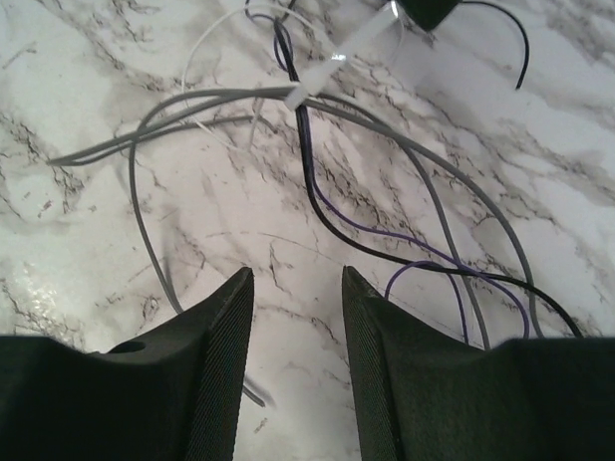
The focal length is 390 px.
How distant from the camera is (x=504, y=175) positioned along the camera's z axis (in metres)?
0.252

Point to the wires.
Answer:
(306, 141)

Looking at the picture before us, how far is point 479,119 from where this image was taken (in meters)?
0.268

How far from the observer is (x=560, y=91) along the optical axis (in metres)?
0.282

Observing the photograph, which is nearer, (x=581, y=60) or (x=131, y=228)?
(x=131, y=228)

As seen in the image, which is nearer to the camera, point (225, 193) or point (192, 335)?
point (192, 335)

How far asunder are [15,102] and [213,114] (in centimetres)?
12.9

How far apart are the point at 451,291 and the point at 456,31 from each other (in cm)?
20.4

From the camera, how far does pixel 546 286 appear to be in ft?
0.741

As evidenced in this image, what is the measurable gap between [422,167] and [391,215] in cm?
4.1

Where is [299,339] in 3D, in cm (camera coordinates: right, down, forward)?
(-0.4, 5.7, 20.7)

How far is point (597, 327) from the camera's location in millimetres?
219

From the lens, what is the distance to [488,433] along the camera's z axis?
3.9 centimetres

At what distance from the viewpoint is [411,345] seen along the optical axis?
79 mm

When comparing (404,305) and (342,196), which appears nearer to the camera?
(404,305)

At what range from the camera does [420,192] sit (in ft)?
0.800

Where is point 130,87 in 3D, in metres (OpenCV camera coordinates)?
(-0.120, -0.097, 0.261)

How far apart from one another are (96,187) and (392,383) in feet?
0.737

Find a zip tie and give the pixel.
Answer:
(328, 66)
